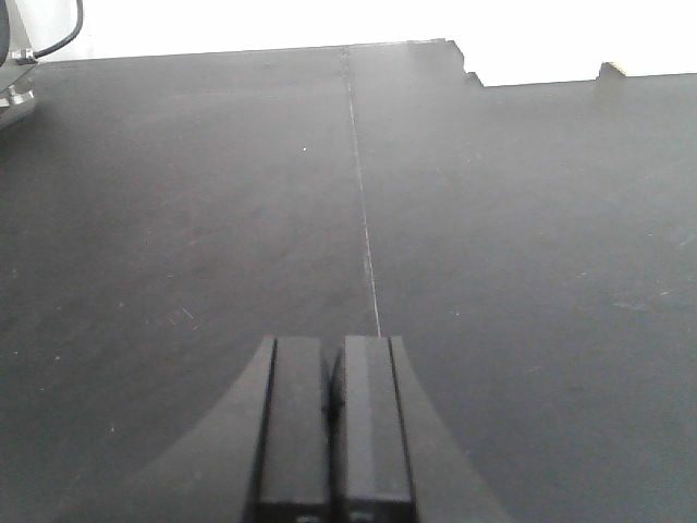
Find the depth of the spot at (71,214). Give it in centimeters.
About 43.7 centimeters.
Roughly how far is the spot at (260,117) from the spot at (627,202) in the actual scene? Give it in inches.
I get 14.4 inches.
